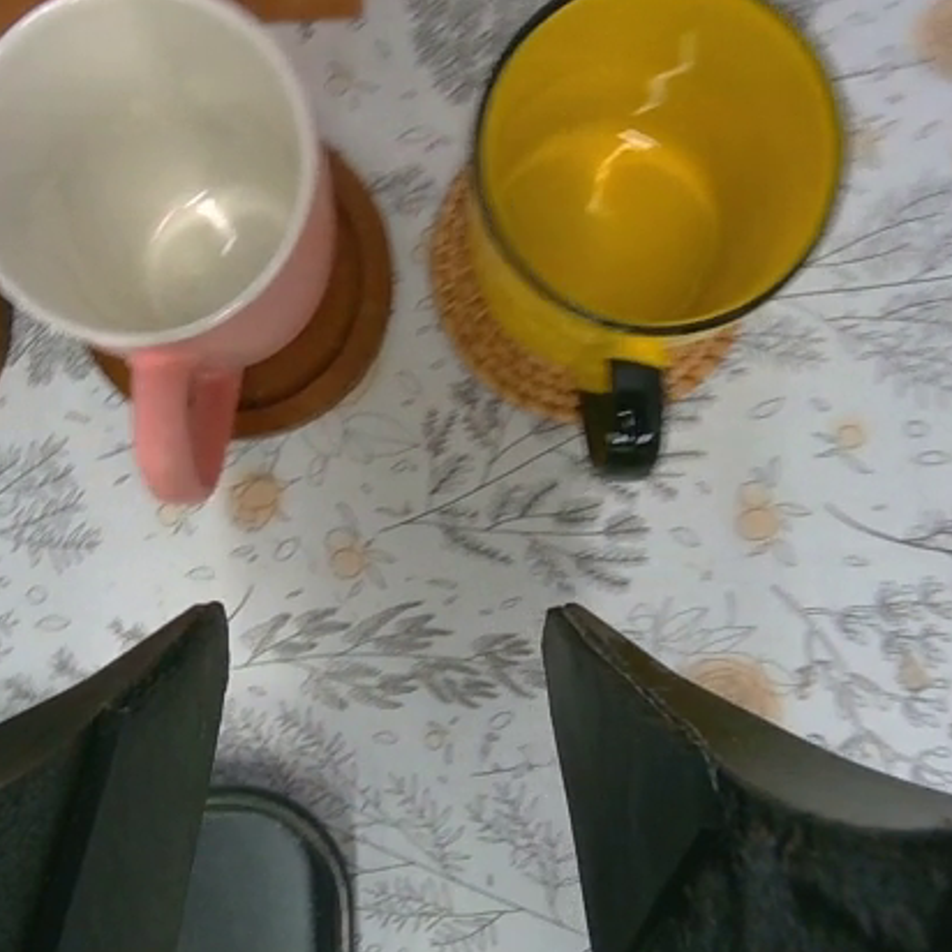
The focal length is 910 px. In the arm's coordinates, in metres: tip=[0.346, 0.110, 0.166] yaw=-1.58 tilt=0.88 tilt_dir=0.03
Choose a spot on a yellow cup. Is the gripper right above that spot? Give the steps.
Yellow cup: pixel (655, 167)
Where the gripper would land: (417, 573)
Error right in the image ≈ 0.078 m
Error up in the image ≈ 0.132 m
Image right, in the arm's axes = (cos(yaw), sin(yaw)) = (cos(-1.58), sin(-1.58)) = (-0.009, -1.000)
Image up, in the arm's axes = (-sin(yaw), cos(yaw)) = (1.000, -0.009)
Move = error right × image right + error up × image up = 0.078 × (-0.009, -1.000) + 0.132 × (1.000, -0.009) = (0.131, -0.079) m
Target = tip + move = (0.346, 0.110) + (0.131, -0.079) = (0.477, 0.031) m
Distance to move = √(0.131² + (-0.079)²) = 0.153 m
Lined up (within 0.02 m)? 0.153 ≥ 0.02, so no
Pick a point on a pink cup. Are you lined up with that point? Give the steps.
Pink cup: pixel (146, 202)
Where the gripper would land: (417, 573)
Error right in the image ≈ -0.083 m
Error up in the image ≈ 0.118 m
Image right, in the arm's axes = (cos(yaw), sin(yaw)) = (cos(-1.58), sin(-1.58)) = (-0.009, -1.000)
Image up, in the arm's axes = (-sin(yaw), cos(yaw)) = (1.000, -0.009)
Move = error right × image right + error up × image up = -0.083 × (-0.009, -1.000) + 0.118 × (1.000, -0.009) = (0.119, 0.082) m
Target = tip + move = (0.346, 0.110) + (0.119, 0.082) = (0.465, 0.192) m
Distance to move = √(0.119² + 0.082²) = 0.145 m
Lined up (within 0.02 m)? 0.145 ≥ 0.02, so no
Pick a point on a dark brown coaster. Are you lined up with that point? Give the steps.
Dark brown coaster: pixel (317, 370)
Where the gripper would land: (417, 573)
Error right in the image ≈ -0.032 m
Error up in the image ≈ 0.068 m
Image right, in the arm's axes = (cos(yaw), sin(yaw)) = (cos(-1.58), sin(-1.58)) = (-0.009, -1.000)
Image up, in the arm's axes = (-sin(yaw), cos(yaw)) = (1.000, -0.009)
Move = error right × image right + error up × image up = -0.032 × (-0.009, -1.000) + 0.068 × (1.000, -0.009) = (0.068, 0.031) m
Target = tip + move = (0.346, 0.110) + (0.068, 0.031) = (0.414, 0.141) m
Distance to move = √(0.068² + 0.031²) = 0.075 m
Lined up (within 0.02 m)? 0.075 ≥ 0.02, so no
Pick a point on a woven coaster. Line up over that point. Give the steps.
Woven coaster: pixel (511, 370)
Where the gripper would land: (417, 573)
Error right in the image ≈ 0.032 m
Error up in the image ≈ 0.067 m
Image right, in the arm's axes = (cos(yaw), sin(yaw)) = (cos(-1.58), sin(-1.58)) = (-0.009, -1.000)
Image up, in the arm's axes = (-sin(yaw), cos(yaw)) = (1.000, -0.009)
Move = error right × image right + error up × image up = 0.032 × (-0.009, -1.000) + 0.067 × (1.000, -0.009) = (0.067, -0.033) m
Target = tip + move = (0.346, 0.110) + (0.067, -0.033) = (0.413, 0.077) m
Distance to move = √(0.067² + (-0.033)²) = 0.075 m
Lined up before the move (within 0.02 m)? 0.075 ≥ 0.02, so no
